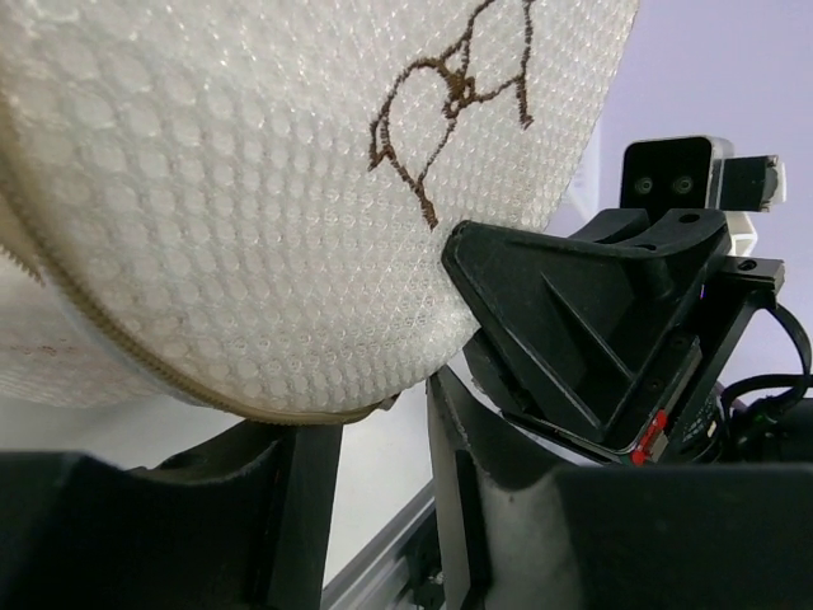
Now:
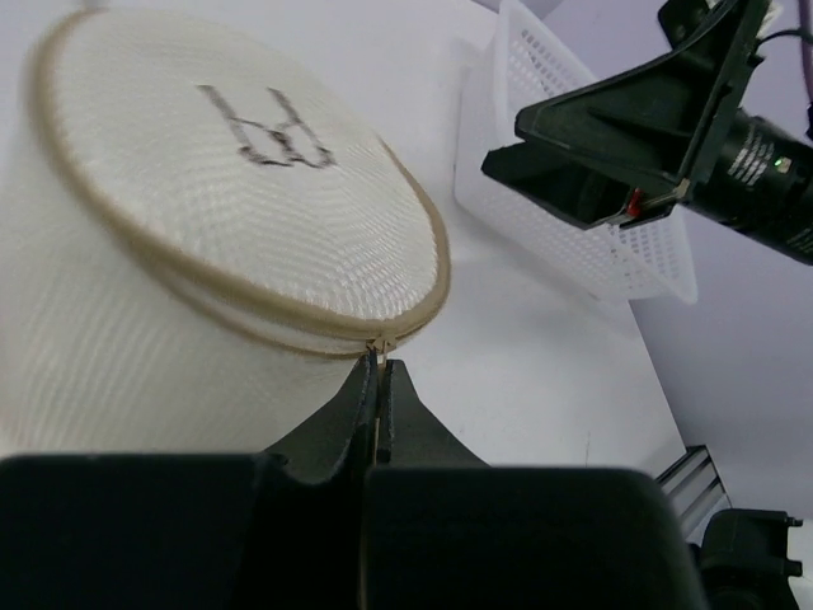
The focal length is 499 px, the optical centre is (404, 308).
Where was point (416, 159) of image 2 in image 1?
out of view
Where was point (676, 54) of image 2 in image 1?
moved
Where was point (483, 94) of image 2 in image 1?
out of view
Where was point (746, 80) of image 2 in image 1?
moved
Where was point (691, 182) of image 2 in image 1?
moved
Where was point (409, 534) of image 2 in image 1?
on the gripper
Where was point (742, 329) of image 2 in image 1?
hidden
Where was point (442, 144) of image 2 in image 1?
out of view
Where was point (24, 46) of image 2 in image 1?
out of view
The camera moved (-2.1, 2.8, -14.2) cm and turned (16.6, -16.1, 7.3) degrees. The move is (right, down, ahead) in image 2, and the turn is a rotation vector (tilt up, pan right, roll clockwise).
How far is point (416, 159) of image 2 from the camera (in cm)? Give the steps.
In image 1: out of view, so can't triangulate
Estimated depth ≈ 50.7 cm
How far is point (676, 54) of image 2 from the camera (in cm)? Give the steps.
In image 1: it moved, so can't triangulate
Estimated depth ≈ 23.0 cm
